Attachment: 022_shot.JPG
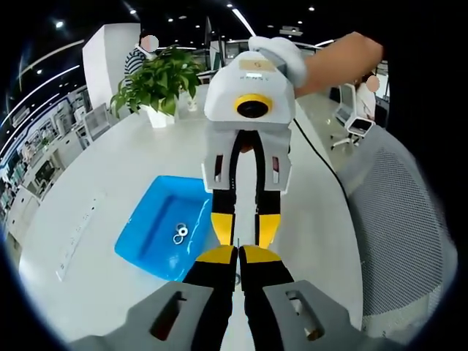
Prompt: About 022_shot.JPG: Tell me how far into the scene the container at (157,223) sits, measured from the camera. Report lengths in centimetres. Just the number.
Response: 24.5

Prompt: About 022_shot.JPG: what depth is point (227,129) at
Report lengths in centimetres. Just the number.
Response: 14.4

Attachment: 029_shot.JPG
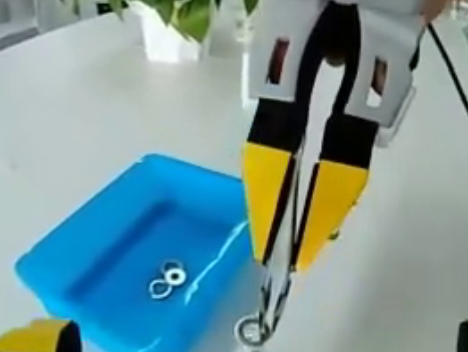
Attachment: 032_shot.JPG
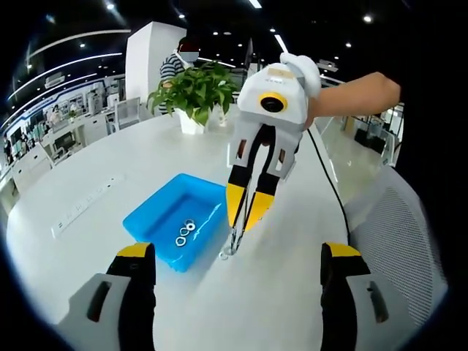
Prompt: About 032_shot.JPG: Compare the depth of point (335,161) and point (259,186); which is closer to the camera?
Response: point (259,186)

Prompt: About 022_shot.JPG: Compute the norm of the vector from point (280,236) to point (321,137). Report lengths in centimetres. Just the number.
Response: 223.4

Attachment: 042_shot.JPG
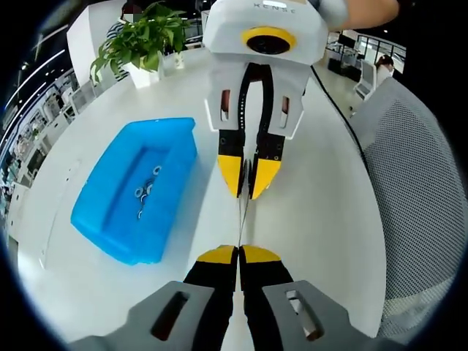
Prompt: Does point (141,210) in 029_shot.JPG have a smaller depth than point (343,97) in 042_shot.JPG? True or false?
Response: true

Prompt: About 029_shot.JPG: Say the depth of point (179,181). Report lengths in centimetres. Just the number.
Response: 33.3

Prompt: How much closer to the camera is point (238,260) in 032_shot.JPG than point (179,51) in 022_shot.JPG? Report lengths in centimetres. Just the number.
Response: 21.0

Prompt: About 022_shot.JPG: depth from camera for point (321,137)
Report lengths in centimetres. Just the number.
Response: 200.4

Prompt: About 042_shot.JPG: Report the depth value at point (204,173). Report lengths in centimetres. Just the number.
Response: 18.6

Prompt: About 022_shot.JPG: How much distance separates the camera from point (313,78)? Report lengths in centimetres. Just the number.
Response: 17.4

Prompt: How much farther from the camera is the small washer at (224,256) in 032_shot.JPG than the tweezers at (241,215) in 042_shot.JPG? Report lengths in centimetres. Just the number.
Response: 6.7

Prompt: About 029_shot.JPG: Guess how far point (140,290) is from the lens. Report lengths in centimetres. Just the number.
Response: 27.4

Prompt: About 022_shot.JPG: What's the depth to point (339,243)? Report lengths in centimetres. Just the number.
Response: 20.0

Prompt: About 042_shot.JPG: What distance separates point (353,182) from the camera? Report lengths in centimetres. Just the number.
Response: 16.9

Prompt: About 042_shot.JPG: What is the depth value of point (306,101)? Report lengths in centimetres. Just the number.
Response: 30.0

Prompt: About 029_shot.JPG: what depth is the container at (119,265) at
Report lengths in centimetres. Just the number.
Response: 29.4

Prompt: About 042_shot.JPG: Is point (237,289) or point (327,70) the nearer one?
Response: point (237,289)

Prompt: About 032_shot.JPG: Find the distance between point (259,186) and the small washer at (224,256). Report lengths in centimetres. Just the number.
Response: 13.5

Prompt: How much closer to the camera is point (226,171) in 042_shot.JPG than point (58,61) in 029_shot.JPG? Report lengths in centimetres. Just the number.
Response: 61.6

